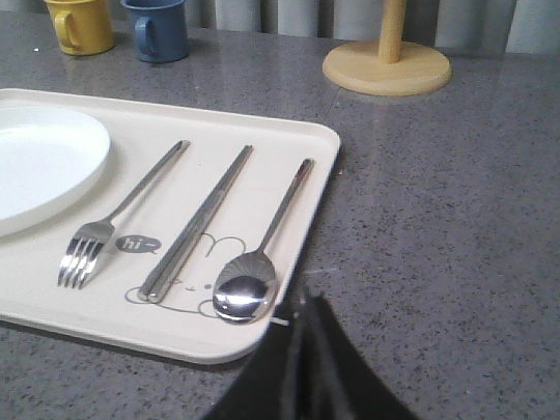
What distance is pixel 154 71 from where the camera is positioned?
0.601m

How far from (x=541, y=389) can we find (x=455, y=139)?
259 mm

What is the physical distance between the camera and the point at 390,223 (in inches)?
14.47

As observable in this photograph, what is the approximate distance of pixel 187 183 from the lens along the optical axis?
0.411 meters

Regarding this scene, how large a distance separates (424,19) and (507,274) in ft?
1.487

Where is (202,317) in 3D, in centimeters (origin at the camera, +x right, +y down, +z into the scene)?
(-4.5, 6.3, 30.1)

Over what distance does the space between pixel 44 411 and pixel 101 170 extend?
203 millimetres

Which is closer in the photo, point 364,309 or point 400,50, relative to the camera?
point 364,309

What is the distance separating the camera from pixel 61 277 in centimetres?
32.6

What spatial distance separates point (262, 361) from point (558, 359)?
24.6cm

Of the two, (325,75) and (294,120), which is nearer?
(294,120)

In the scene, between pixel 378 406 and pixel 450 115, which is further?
pixel 450 115

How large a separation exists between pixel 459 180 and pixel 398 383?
203 mm

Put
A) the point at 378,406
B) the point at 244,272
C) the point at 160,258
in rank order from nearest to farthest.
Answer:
1. the point at 378,406
2. the point at 244,272
3. the point at 160,258

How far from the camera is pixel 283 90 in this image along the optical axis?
21.83 inches

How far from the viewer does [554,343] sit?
28.1cm

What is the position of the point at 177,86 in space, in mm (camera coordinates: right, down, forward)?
(-112, -136, 565)

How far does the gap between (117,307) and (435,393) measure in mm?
184

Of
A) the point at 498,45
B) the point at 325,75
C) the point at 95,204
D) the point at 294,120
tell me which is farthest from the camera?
the point at 498,45

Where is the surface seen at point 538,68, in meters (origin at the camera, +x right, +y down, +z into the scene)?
(0.304, -0.166, 0.594)

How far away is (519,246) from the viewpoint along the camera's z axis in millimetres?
345

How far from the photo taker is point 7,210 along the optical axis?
1.252 ft

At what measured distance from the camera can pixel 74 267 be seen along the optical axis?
328mm
